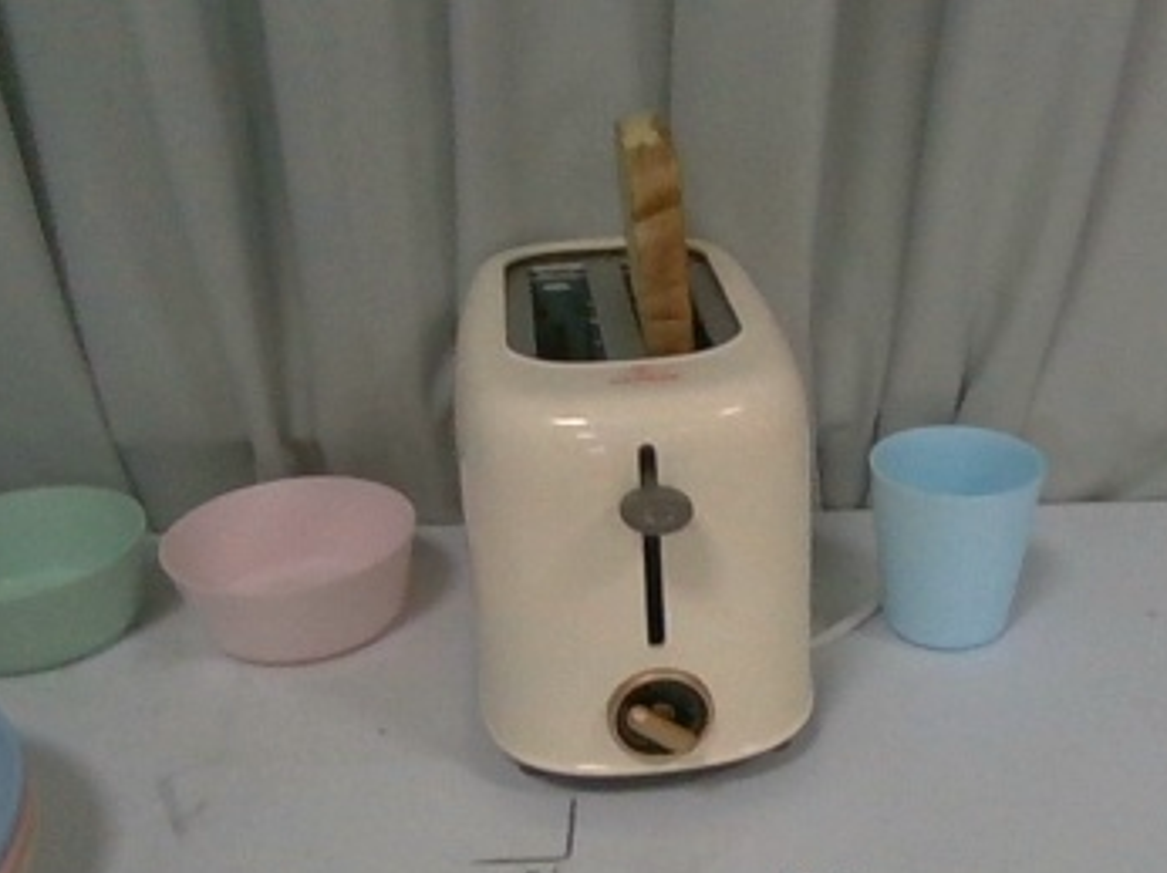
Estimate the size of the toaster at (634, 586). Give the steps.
True span ≈ 19.7 cm
Opposite edges: (634, 298), (634, 776)
Apparent span = 776 − 298 = 478 px
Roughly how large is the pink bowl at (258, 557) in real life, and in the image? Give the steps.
True span ≈ 11.4 cm
Opposite edges: (166, 569), (406, 569)
Apparent span = 406 − 166 = 240 px
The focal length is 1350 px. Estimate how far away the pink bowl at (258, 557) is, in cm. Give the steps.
Distance = focal length × true span / apparent span = 1350 × 11.4 / 240 = 64.1 cm
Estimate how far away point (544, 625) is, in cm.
48.3
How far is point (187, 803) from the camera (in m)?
0.533
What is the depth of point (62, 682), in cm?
61.0
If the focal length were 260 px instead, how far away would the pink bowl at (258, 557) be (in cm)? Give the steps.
Distance = focal length × true span / apparent span = 260 × 11.4 / 240 = 12.3 cm
